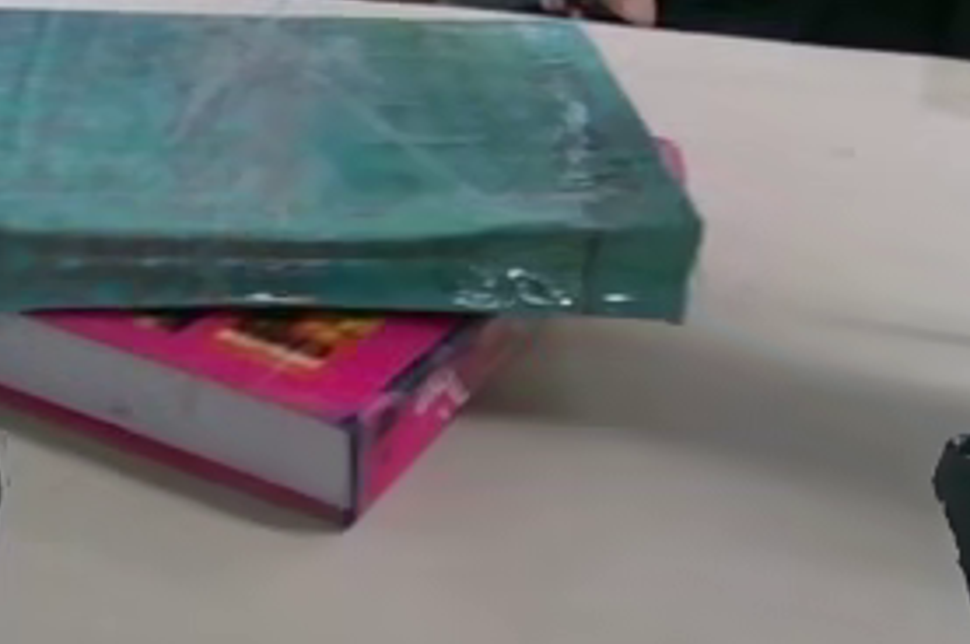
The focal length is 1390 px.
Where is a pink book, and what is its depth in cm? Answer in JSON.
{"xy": [299, 407], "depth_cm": 30.6}
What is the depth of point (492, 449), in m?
0.342
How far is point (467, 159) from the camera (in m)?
0.361
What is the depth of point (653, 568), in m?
0.302
